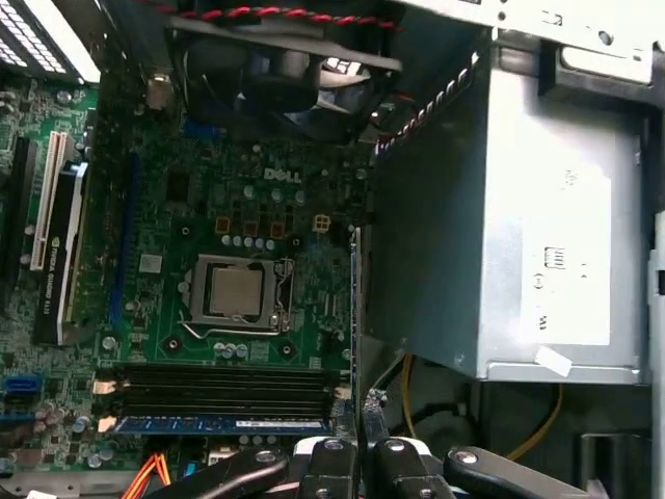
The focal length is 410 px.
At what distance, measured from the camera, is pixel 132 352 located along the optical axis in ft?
0.86

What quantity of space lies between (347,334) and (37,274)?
0.668 ft

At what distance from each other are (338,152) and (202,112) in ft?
0.37

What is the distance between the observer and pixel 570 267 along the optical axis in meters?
0.17

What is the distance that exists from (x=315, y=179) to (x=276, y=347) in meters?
0.12

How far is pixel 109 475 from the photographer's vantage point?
25.5 cm

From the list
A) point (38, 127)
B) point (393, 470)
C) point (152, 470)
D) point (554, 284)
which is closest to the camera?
point (393, 470)

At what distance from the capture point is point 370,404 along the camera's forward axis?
0.15 meters

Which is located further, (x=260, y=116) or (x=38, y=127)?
(x=38, y=127)

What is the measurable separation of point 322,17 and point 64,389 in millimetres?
257

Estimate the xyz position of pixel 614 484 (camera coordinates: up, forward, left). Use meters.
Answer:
(-0.098, 0.174, -0.121)

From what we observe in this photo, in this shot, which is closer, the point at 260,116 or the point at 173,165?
the point at 260,116

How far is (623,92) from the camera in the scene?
17.5 centimetres

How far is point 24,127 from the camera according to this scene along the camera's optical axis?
10.19 inches

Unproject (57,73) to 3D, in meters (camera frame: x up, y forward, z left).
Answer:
(0.115, 0.256, 0.172)

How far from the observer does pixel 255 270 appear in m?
0.28

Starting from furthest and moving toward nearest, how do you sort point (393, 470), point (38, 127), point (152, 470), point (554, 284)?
point (38, 127)
point (152, 470)
point (554, 284)
point (393, 470)

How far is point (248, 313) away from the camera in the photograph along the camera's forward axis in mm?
276

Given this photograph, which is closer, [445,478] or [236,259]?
[445,478]

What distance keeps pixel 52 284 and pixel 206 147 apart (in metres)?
0.13

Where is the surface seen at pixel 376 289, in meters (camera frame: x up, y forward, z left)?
(-0.024, 0.294, -0.032)

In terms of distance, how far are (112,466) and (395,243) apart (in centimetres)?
22.6

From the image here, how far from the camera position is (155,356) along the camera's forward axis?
266mm
